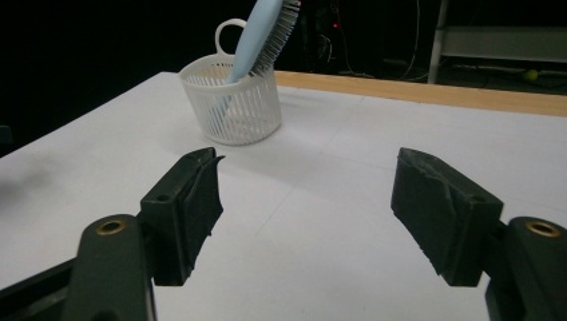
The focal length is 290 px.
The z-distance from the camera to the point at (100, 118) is 56.0 cm.
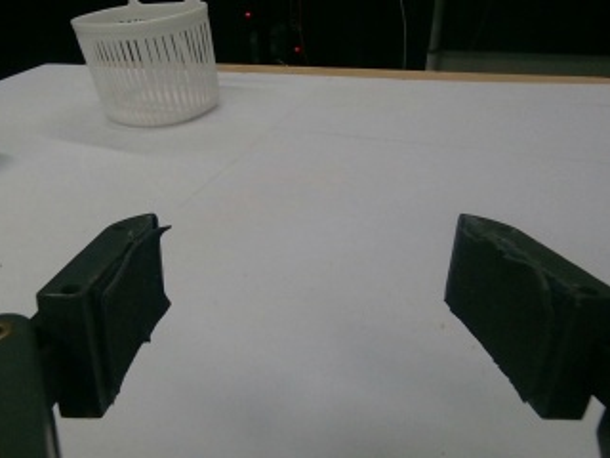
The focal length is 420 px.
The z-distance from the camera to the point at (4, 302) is 20.5 cm.
